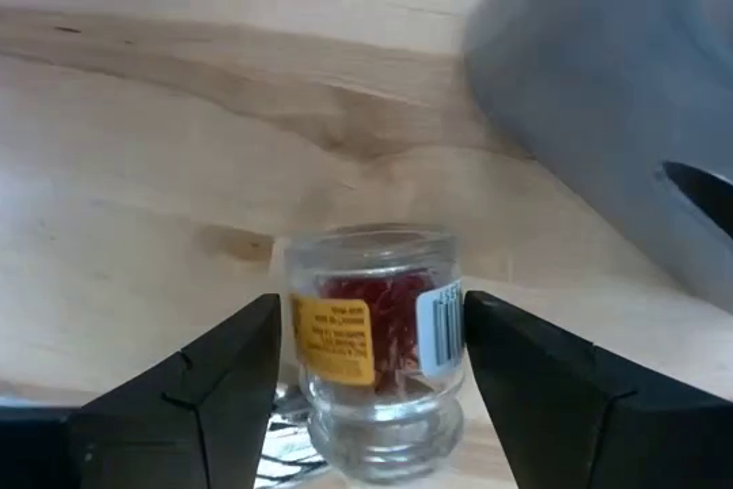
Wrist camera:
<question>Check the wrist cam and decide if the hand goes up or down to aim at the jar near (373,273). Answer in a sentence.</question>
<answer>Go up to aim at the jar near (373,273).</answer>
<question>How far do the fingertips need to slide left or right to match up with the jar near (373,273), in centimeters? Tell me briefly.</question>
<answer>About 0.4cm left.</answer>
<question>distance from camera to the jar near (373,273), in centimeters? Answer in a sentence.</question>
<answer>It's roughly 9.0cm from the lens.</answer>
